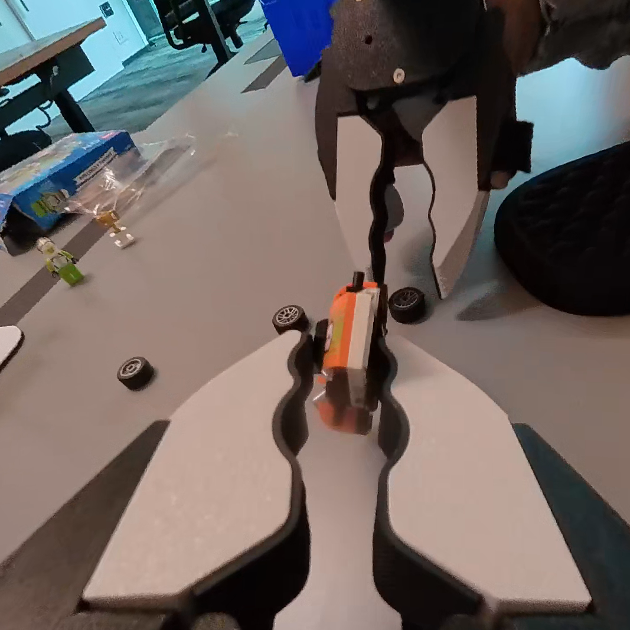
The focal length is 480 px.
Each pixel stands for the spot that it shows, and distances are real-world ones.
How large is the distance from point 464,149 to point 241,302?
0.18 m

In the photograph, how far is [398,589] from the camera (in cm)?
6.7

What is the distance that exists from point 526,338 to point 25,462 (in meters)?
0.30

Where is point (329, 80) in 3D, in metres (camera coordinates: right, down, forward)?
(0.009, -0.116, 0.261)

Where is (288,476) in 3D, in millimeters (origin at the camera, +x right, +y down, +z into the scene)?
(-4, 28, 78)

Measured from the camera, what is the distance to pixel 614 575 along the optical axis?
59mm

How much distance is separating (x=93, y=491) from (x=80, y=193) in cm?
58.3

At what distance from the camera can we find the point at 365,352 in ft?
0.36

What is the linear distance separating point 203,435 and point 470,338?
18.8 centimetres

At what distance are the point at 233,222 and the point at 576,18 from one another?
28.9 cm

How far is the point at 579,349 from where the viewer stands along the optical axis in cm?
21.7

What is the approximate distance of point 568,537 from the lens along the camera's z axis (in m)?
0.07

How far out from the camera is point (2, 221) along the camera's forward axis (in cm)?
55.1

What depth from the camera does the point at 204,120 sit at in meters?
0.73

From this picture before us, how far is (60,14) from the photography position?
17.507 ft

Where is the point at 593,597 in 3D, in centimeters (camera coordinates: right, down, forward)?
(3.7, 3.8, 5.7)

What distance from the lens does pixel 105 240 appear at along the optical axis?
0.52 meters
